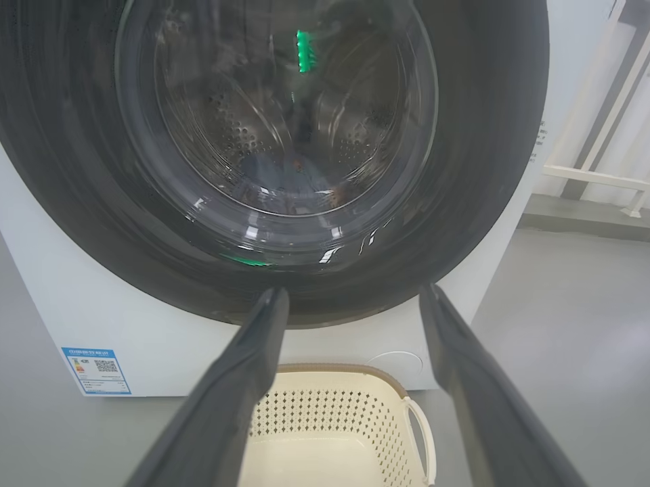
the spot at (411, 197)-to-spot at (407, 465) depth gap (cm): 5.7
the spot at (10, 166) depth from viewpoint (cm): 30.6
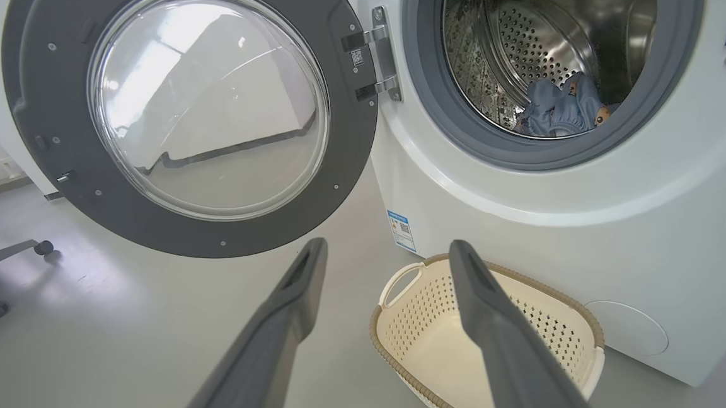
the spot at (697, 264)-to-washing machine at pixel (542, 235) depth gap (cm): 12.7
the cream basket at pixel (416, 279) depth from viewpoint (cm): 50.7
